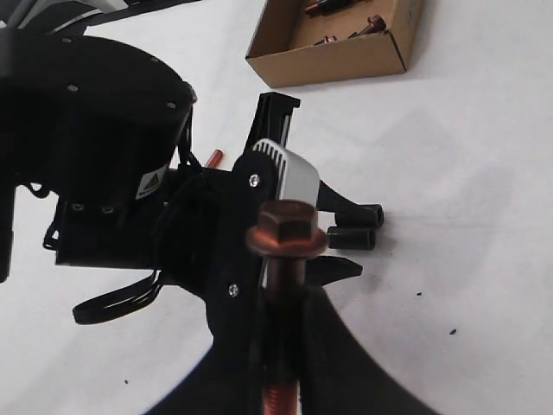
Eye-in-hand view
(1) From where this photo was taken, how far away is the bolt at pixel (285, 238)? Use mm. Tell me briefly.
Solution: The depth of the bolt at pixel (285, 238) is 92 mm.
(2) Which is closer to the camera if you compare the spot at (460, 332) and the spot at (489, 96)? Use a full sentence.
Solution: Comparing the spot at (460, 332) and the spot at (489, 96), the smaller distance from the camera belongs to the spot at (460, 332).
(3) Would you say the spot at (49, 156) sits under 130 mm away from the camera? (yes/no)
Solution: No.
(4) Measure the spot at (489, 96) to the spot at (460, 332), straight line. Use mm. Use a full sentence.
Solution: In the real scene, the spot at (489, 96) and the spot at (460, 332) are separated by 173 mm, point to point.
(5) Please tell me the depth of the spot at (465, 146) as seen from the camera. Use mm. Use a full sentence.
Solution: From the lens, the spot at (465, 146) is about 312 mm away.
